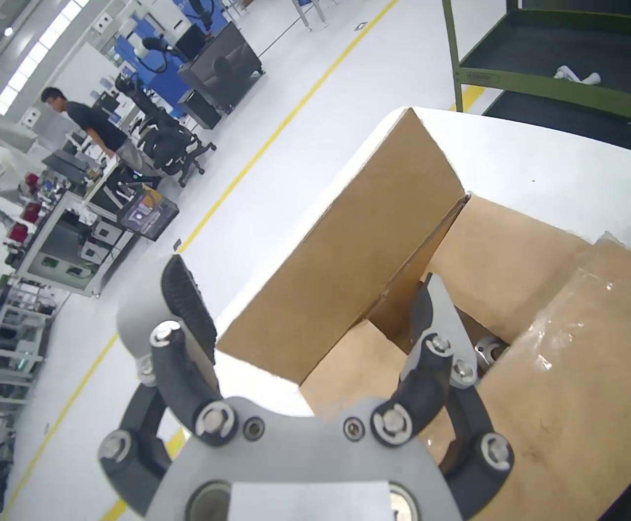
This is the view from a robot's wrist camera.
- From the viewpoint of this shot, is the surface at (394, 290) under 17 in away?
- yep
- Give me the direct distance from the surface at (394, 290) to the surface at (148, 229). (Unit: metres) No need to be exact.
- 2.93 m
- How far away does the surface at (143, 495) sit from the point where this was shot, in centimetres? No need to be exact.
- 5 cm
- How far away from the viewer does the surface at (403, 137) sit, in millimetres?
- 220 mm
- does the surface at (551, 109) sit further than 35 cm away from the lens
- yep
